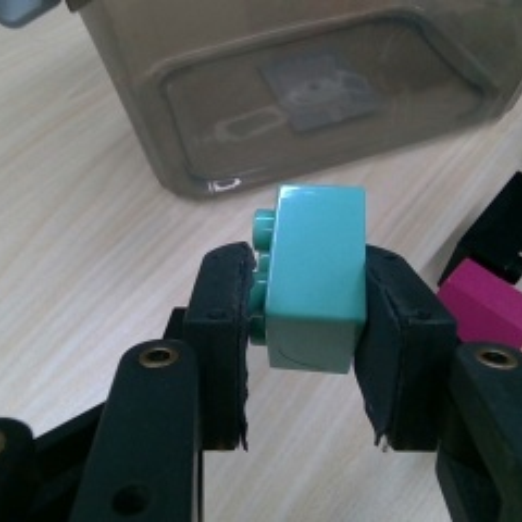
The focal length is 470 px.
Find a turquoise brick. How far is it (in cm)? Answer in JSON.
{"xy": [309, 233], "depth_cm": 10.0}
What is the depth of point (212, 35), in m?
0.156
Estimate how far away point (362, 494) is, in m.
0.159
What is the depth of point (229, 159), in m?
0.213
